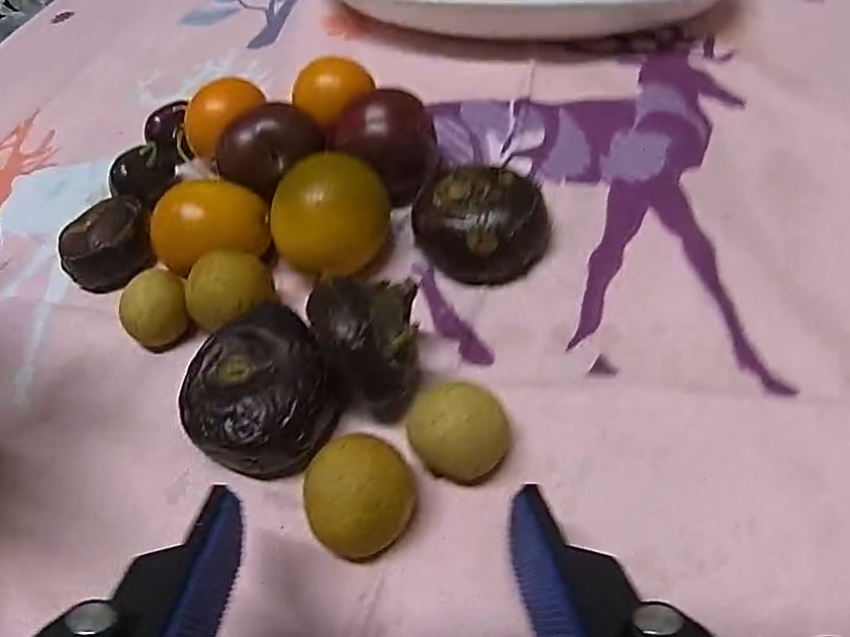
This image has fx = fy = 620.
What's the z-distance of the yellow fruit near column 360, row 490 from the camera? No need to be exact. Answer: 13 cm
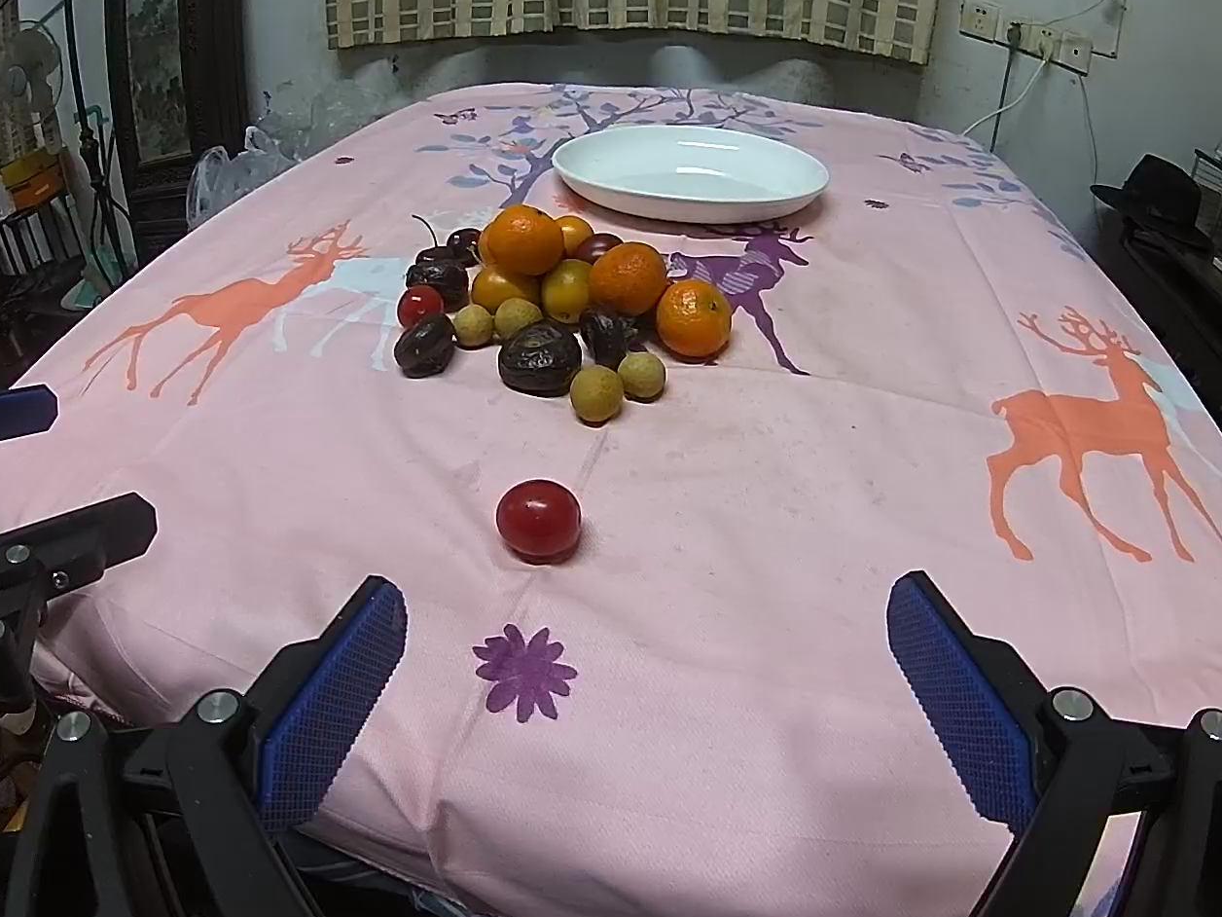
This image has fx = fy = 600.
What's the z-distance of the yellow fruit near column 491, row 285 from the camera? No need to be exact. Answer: 34 cm
